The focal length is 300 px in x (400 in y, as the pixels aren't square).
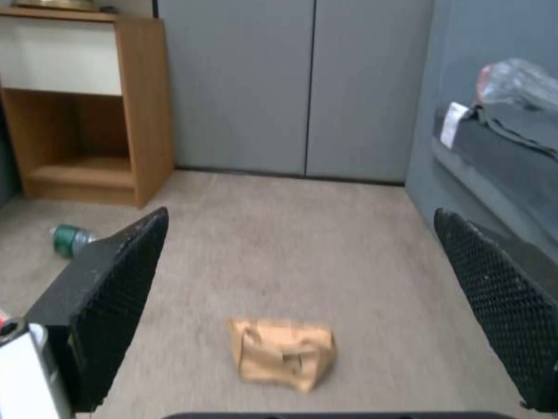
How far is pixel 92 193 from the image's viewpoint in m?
1.043

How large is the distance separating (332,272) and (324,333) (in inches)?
9.29

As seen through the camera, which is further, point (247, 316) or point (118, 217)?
point (118, 217)

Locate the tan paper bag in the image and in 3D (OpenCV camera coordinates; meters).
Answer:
[283,356], at (0.008, 0.185, 0.512)

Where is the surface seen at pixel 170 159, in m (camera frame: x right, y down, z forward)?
(-0.448, -0.155, 1.252)

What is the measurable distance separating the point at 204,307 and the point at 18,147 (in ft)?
2.611

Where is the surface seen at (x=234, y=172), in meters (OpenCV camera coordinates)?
(-0.182, -0.110, 1.234)

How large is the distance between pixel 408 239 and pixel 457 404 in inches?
17.71

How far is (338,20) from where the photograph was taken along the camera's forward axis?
3.567ft

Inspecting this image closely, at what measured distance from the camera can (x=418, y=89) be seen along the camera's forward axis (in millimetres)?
1134

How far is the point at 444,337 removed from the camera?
2.093ft

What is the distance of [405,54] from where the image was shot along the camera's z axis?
110.1 cm

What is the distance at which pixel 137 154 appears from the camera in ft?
3.234

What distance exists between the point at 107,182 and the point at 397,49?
1.071m

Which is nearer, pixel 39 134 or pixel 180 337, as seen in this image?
pixel 180 337

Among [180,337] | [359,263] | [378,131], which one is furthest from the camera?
[378,131]

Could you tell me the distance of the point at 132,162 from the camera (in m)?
0.976

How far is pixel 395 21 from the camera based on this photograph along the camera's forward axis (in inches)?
42.21
